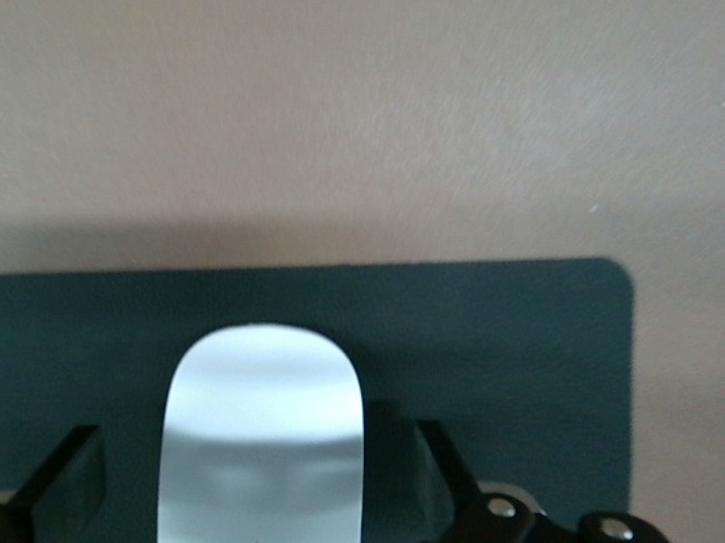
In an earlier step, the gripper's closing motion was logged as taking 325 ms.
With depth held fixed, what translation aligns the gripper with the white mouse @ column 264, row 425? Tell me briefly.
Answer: Roughly 0.001 m to the right and 0.008 m up.
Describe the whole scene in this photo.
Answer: A smooth, glossy white object with a rounded end, which looks like a computer mouse, lies on a dark mat with a rounded corner. The mat rests on a plain beige-brown surface. Black gripper parts reach in from the bottom edge on either side of the white object.
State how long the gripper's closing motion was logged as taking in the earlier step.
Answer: It was logged as taking 325 ms.
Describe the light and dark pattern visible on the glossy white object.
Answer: It has a bright band toward its rounded end and a greyer, shadowy reflection below it.
